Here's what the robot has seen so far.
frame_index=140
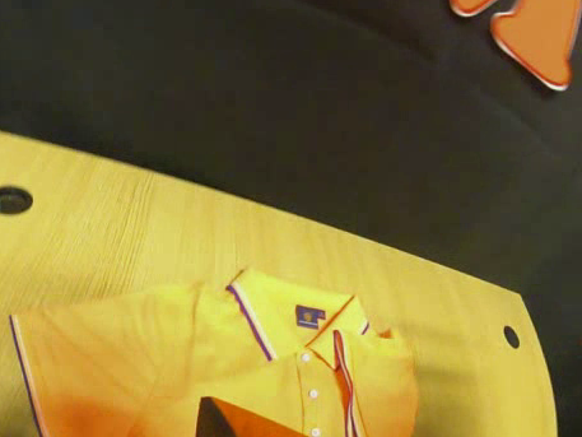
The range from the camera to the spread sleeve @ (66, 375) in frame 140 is 26.3 cm.
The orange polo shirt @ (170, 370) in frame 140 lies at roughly 31.8 cm from the camera.
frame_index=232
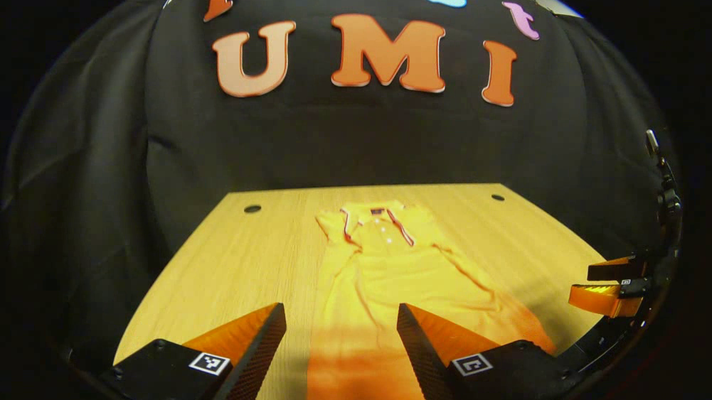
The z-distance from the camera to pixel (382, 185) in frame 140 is 63.0 cm.
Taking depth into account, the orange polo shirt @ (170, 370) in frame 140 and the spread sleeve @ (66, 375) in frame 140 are 8.9 cm apart.
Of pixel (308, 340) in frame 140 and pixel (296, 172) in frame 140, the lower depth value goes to pixel (308, 340) in frame 140.
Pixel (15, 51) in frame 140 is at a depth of 40.2 cm.
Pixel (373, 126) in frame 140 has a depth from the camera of 55.9 cm.
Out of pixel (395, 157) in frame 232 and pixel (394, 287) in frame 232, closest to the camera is pixel (394, 287) in frame 232.
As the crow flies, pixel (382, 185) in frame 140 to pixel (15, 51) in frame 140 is 56.7 cm.
